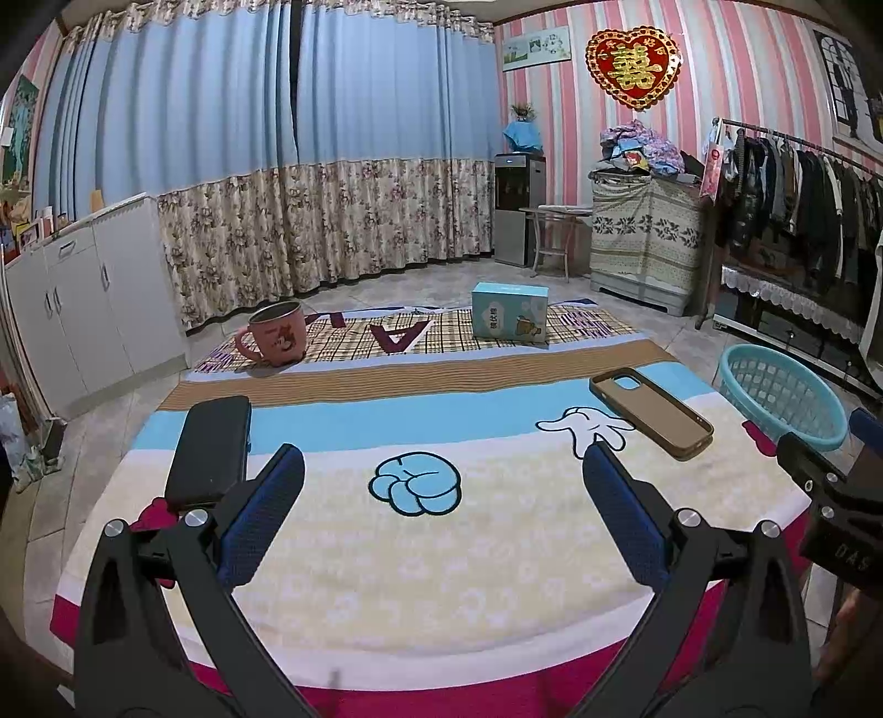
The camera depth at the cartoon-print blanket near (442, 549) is twenty centimetres.
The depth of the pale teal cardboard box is forty-seven centimetres.
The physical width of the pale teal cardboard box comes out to eleven centimetres.
